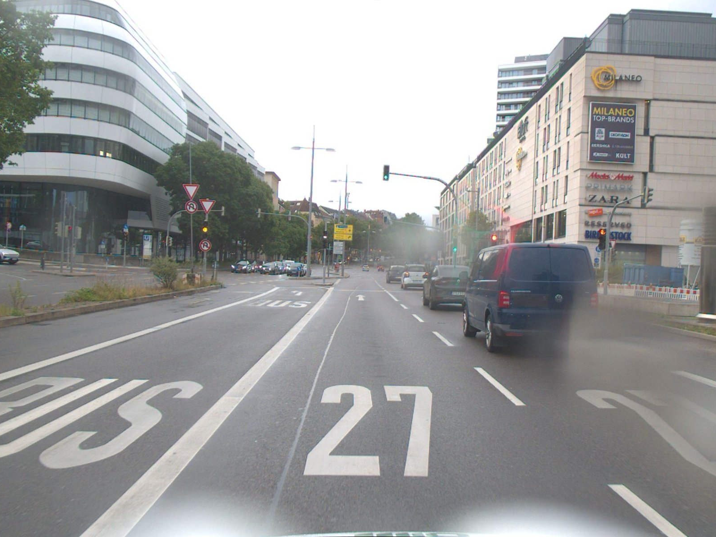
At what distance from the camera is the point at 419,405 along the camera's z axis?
8030 mm

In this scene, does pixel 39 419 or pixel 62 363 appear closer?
pixel 39 419

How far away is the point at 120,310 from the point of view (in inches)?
890

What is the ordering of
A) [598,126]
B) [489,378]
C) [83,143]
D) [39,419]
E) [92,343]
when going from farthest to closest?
[83,143], [598,126], [92,343], [489,378], [39,419]

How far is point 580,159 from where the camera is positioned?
6696 centimetres

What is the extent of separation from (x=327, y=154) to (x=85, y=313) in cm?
5363

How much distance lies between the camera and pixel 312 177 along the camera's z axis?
72.2m

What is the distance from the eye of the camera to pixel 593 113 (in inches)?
2620

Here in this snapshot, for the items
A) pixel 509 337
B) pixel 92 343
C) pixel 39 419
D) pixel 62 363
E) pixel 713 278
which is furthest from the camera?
pixel 713 278

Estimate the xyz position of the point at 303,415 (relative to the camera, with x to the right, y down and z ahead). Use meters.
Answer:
(-0.56, 1.44, 7.43)

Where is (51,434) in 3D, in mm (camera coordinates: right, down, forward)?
(-2739, 1414, 6530)

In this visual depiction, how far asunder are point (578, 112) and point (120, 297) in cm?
5550

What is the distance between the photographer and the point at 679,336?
56.8 ft

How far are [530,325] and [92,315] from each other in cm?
1304

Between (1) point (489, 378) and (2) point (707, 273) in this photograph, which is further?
(2) point (707, 273)

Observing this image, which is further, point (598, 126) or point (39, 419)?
point (598, 126)

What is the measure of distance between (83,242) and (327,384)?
5708 cm

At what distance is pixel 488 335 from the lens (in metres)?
13.4

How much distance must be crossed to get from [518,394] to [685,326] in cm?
1263

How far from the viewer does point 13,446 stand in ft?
19.7

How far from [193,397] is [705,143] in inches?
2717

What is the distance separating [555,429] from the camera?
6952 millimetres

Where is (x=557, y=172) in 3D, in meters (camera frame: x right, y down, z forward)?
(21.15, -9.71, 75.89)
